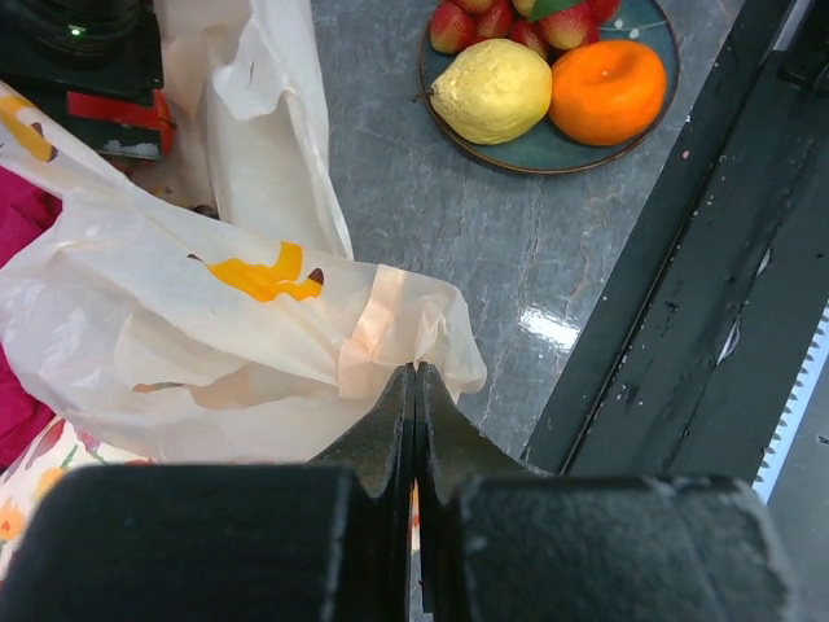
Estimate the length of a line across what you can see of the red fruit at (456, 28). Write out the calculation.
True size ≈ 3.7 cm
Edges: (429, 28), (474, 28)
Size in pixels = 474 - 429 = 45 px
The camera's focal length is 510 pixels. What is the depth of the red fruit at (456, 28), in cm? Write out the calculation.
Distance = focal length · true size / size in pixels = 510 · 3.7 / 45 = 41.9 cm
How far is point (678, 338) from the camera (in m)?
0.380
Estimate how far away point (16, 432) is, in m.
0.388
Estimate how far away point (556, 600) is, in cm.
2.9
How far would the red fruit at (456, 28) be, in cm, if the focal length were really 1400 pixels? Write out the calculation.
Distance = focal length · true size / size in pixels = 1400 · 3.7 / 45 = 115.1 cm
